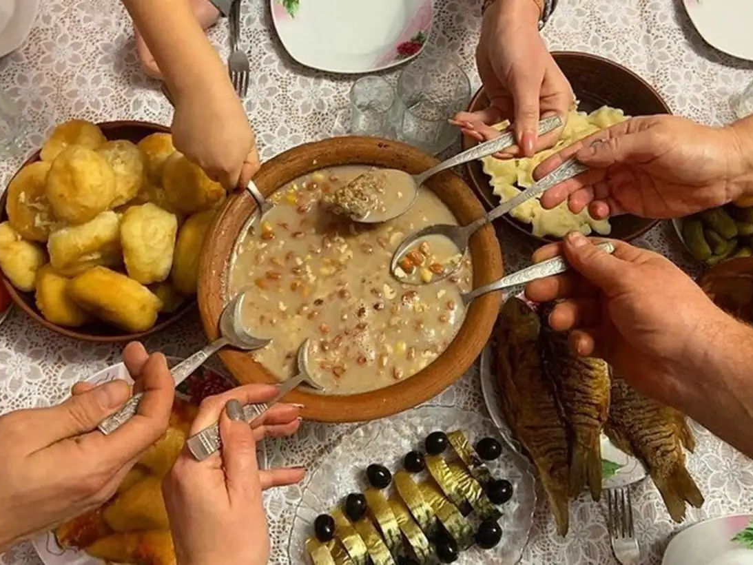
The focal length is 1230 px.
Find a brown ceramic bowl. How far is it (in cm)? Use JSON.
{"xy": [332, 158], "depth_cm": 105.3}
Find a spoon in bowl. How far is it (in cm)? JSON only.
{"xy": [408, 185], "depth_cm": 104.1}
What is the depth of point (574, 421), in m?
1.003
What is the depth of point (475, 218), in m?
1.026
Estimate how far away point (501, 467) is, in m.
1.044
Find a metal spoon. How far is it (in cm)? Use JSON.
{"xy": [439, 167], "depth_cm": 102.7}
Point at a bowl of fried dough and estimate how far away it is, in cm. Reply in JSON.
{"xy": [105, 230], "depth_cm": 101.0}
